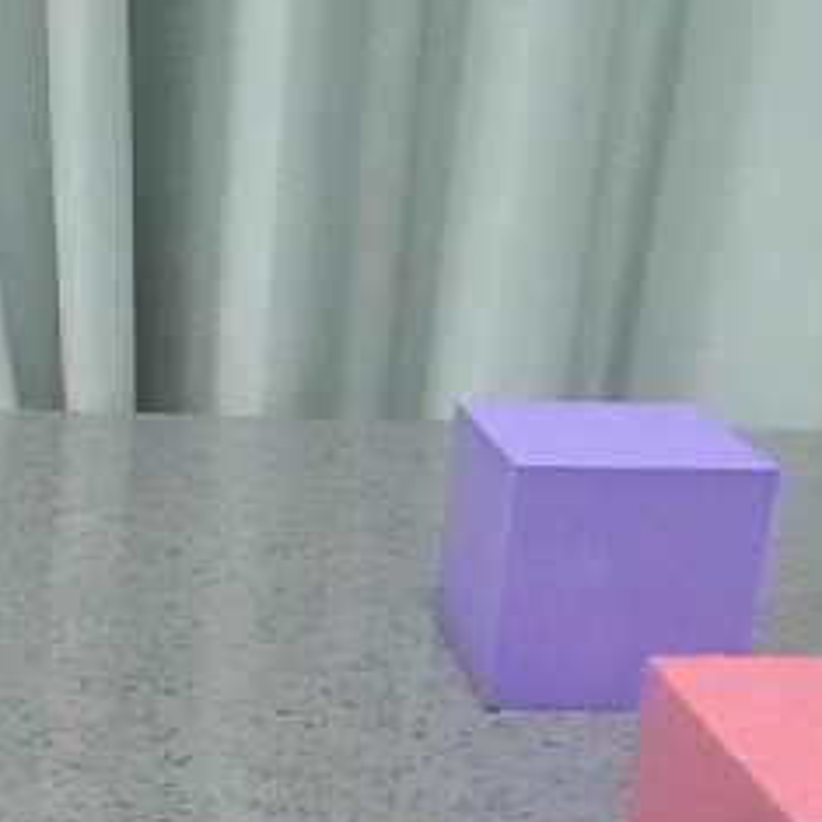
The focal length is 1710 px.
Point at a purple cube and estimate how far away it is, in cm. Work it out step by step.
Location: (606, 522)
Edge pixels: (447, 550), (765, 559)
Size in the image = √((765 - 447)² + (559 - 550)²) = 318 px
Real size ≈ 7.7 cm
Depth = focal length × real size / size in the image = 1710 × 7.7 / 318 = 41.4 cm
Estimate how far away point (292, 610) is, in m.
0.46
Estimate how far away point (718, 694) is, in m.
0.27
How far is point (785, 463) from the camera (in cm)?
61.6
